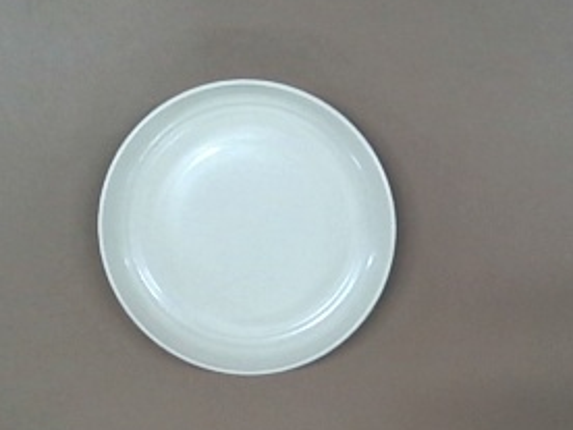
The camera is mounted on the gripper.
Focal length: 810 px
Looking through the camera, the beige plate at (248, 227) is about 55.7 cm away.
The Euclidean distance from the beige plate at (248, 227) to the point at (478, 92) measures 18.2 cm.
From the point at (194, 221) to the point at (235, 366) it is 10.4 cm.
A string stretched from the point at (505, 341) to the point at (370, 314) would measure 9.9 cm.
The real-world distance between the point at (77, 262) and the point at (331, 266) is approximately 17.8 cm.
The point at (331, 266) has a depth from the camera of 55.6 cm.
